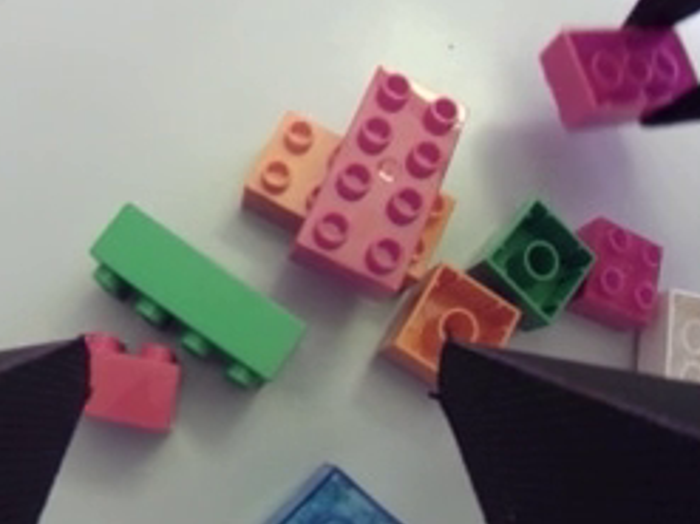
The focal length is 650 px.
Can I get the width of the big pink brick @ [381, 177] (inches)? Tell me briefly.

Probably around 1.3 inches.

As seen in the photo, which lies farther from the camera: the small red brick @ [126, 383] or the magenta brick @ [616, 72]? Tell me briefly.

Probably the magenta brick.

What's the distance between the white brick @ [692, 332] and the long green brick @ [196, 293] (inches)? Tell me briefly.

Roughly 7.0 inches.

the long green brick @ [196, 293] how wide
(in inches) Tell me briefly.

Roughly 0.8 inches.

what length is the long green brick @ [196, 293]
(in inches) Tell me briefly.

About 2.5 inches, I think.

